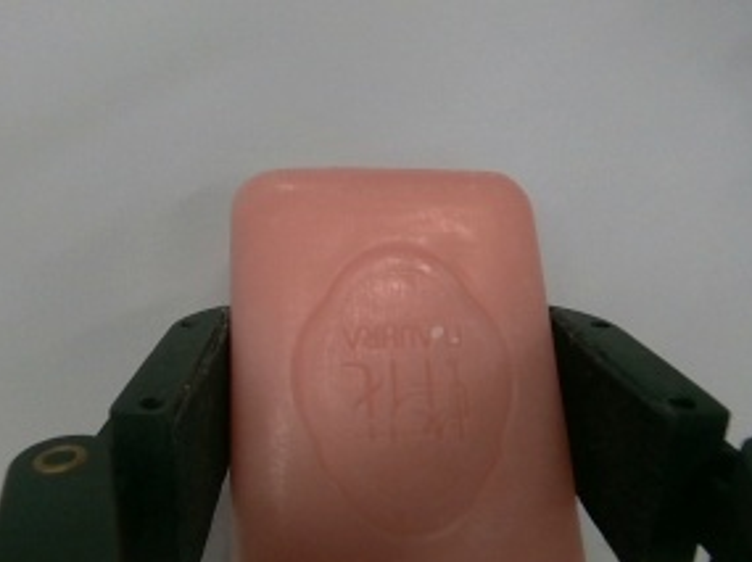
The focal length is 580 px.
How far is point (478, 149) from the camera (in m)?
0.131
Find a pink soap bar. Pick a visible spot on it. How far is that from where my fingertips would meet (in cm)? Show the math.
Where the fingertips would meet: at (376, 355), depth ≈ 11.4 cm
Pink soap bar: at (407, 531), depth ≈ 7.7 cm
Forward = object depth − fingertip depth = 7.7 − 11.4 = -3.7 cm
Right of the fingertips ≈ 0.1 cm
Down from the fingertips ≈ 2.1 cm
Total distance = √(forward² + right² + down²) = √((-3.7)² + 0.1² + 2.1²) = 4.3 cm
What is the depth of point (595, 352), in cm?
8.1
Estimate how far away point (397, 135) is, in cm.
13.1
